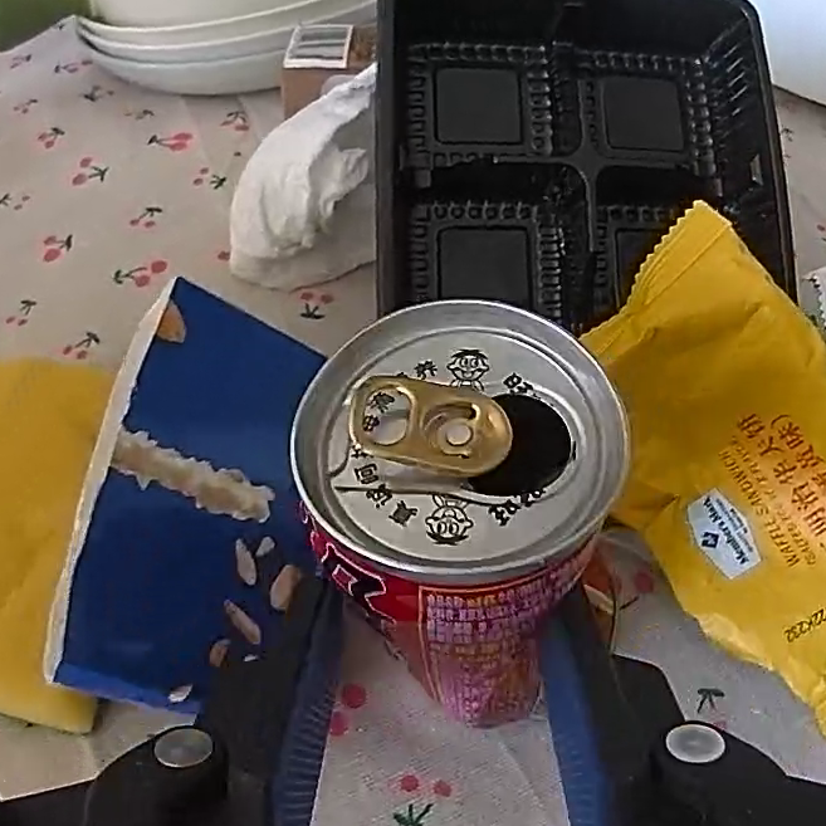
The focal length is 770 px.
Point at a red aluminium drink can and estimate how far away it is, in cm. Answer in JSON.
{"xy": [463, 436], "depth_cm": 10.8}
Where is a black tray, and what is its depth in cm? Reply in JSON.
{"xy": [553, 120], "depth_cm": 21.1}
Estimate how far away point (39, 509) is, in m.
0.154
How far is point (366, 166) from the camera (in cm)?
20.7
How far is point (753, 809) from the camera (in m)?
0.066
